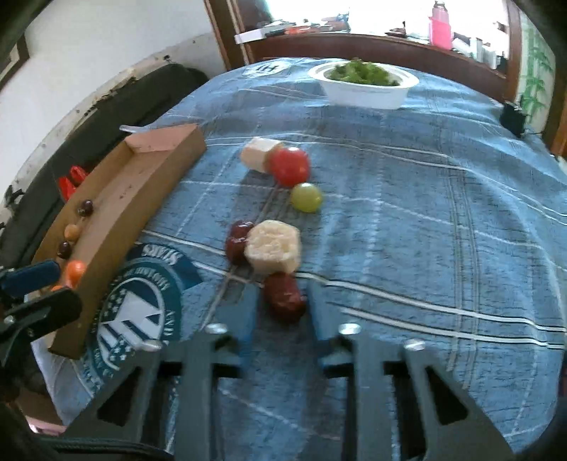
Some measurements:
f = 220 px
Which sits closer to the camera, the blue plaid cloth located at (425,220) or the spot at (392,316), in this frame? The spot at (392,316).
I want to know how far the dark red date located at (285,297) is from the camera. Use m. 0.110 meters.
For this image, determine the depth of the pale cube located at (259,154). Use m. 0.177 meters.
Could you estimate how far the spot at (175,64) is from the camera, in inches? 33.4 inches.
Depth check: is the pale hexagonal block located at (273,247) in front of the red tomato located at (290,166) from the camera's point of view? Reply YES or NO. YES.
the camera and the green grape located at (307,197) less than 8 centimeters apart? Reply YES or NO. NO.
